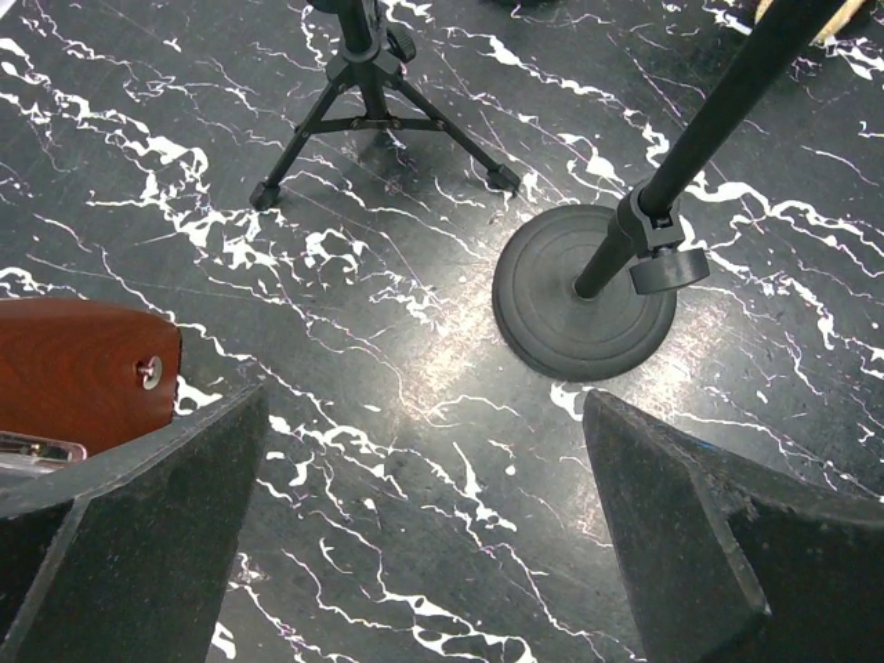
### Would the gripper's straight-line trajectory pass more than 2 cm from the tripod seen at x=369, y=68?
Yes.

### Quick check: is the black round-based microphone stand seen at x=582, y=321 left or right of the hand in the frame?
Right.

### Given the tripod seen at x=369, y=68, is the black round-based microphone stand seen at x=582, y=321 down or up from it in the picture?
Down.

